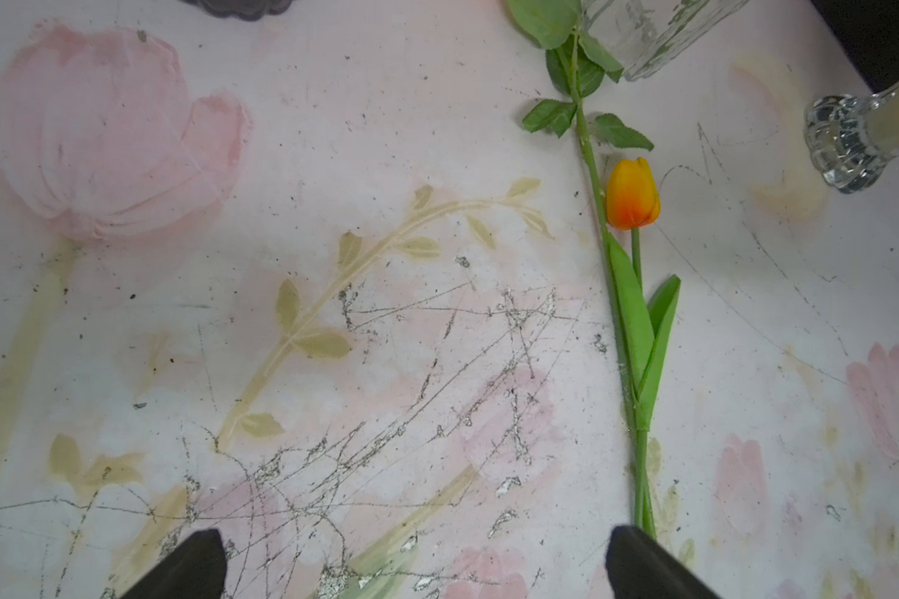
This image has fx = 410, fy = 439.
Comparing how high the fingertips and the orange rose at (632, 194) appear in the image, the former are lower.
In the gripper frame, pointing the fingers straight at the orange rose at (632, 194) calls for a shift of 14 cm right and 4 cm up.
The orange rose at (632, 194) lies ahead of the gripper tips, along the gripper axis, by 21 cm.
